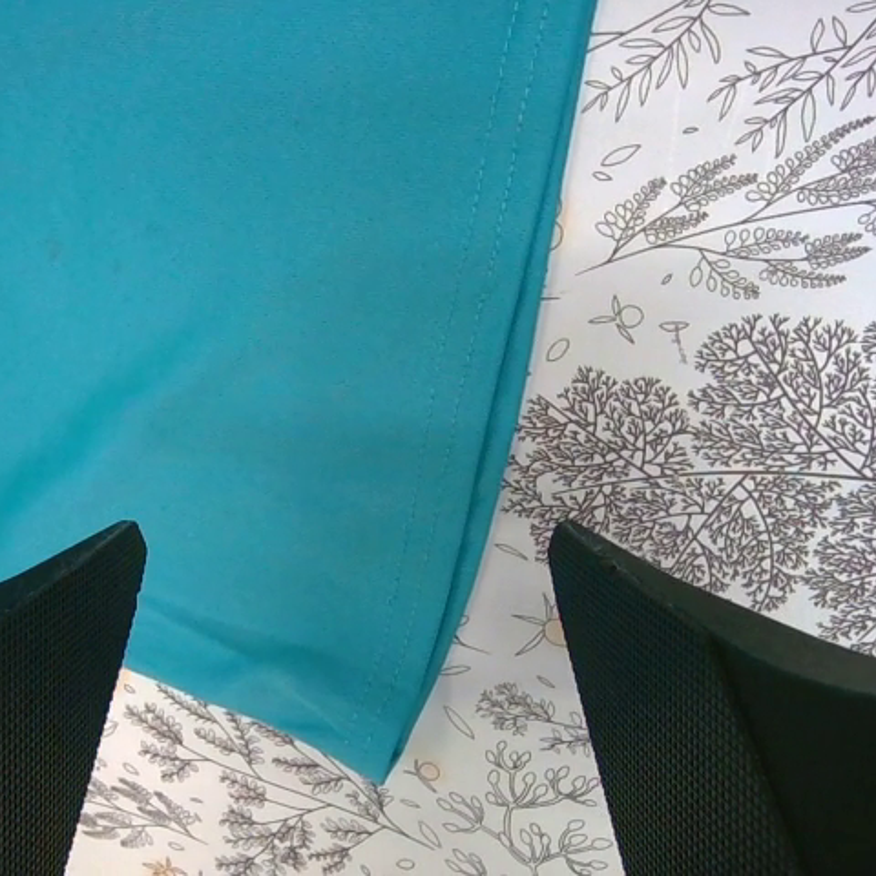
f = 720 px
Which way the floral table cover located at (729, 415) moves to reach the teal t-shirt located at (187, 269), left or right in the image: left.
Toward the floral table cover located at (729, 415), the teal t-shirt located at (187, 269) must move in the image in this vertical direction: down.
